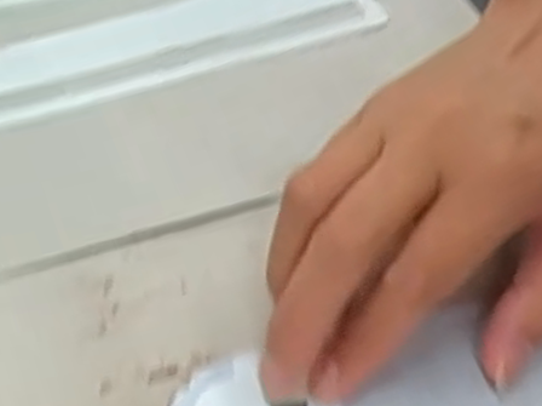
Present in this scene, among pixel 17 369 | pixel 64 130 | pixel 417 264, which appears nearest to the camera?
pixel 417 264

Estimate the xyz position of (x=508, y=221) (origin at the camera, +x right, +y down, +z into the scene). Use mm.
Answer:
(67, 5, 256)

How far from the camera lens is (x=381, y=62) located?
0.37 m

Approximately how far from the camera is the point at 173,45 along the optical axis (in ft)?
1.22

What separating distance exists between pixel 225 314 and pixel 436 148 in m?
0.09

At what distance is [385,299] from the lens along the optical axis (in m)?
0.26

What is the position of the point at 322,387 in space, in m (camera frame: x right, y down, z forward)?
(0.015, 0.053, 0.265)

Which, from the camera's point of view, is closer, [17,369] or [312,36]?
[17,369]

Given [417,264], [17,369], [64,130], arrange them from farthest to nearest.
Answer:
[64,130]
[17,369]
[417,264]

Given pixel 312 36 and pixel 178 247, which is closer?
pixel 178 247

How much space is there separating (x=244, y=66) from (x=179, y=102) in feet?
0.10

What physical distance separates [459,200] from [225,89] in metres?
0.14

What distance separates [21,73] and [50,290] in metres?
0.11

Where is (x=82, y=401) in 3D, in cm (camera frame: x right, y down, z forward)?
(-5.7, 6.0, 27.3)

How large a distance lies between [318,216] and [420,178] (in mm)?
30

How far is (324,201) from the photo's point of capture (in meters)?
0.26

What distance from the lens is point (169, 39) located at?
14.81 inches

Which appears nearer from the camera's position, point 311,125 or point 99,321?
point 99,321

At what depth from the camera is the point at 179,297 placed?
0.29m

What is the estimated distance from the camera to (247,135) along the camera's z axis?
0.36 meters

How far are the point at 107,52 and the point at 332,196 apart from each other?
158 mm

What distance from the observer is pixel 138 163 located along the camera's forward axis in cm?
35.9

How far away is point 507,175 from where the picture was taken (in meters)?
0.25
